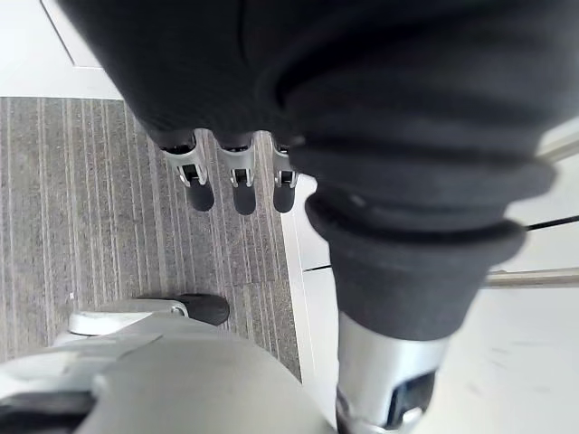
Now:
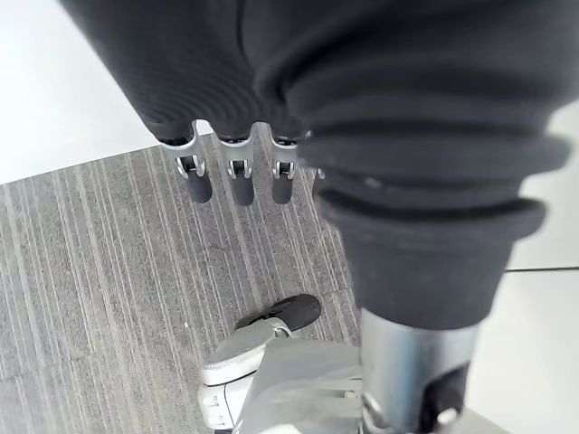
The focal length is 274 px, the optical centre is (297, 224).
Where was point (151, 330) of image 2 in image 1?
[26, 295]
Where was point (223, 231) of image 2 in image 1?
[139, 202]
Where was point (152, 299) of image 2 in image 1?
[35, 261]
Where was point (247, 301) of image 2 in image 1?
[151, 280]
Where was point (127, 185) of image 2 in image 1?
[33, 131]
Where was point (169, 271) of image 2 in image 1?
[63, 233]
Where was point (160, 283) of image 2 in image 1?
[49, 245]
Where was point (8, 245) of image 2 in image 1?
out of view
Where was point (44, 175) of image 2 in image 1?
out of view
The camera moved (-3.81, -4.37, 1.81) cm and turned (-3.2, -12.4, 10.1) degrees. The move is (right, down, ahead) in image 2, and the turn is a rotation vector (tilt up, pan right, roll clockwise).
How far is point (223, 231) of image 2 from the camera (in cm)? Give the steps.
Same point in image 1: (139, 202)
Lens distortion: small
With the camera's turn undone = (139, 202) rotated by (3.2, 12.4, -10.1) degrees = (207, 210)
Shift in y = 210 − 231 = -21 px
Pixels from centre = 210 − 224 = -14 px
Depth = (focal length × move down − pixels from centre × move ahead) ÷ shift = (274 × (-4.37) − (-14) × 1.81) ÷ (-21) = (-1197.38 − (-25.34)) ÷ (-21) = -1172.04 ÷ (-21) = 55.8 cm
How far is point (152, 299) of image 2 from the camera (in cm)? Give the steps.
Same point in image 1: (35, 261)
Lens distortion: small
With the camera's turn undone = (35, 261) rotated by (3.2, 12.4, -10.1) degrees = (139, 275)
Shift in y = 275 − 299 = -24 px
Pixels from centre = 275 − 224 = 51 px
Depth = (focal length × move down − pixels from centre × move ahead) ÷ shift = (274 × (-4.37) − 51 × 1.81) ÷ (-24) = (-1197.38 − 92.31) ÷ (-24) = -1289.69 ÷ (-24) = 53.7 cm
